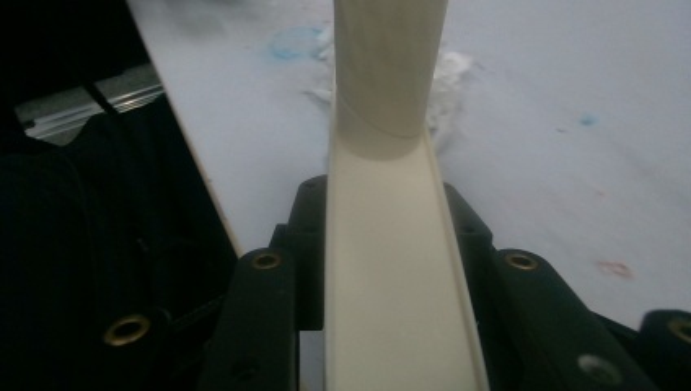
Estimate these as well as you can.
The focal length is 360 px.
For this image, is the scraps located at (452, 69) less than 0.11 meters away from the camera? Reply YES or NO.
NO
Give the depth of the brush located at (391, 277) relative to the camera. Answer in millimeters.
74 millimeters
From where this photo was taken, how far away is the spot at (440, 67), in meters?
0.259 meters
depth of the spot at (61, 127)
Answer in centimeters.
117.6 centimeters
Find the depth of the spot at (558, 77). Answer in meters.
0.254 meters
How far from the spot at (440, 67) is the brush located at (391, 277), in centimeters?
22.4 centimeters
